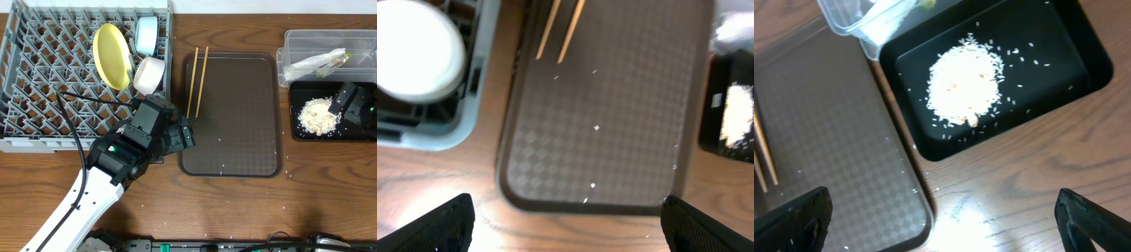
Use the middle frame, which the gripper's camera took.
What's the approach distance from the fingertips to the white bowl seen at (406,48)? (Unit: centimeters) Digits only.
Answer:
6.9
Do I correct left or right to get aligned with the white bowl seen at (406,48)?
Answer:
left
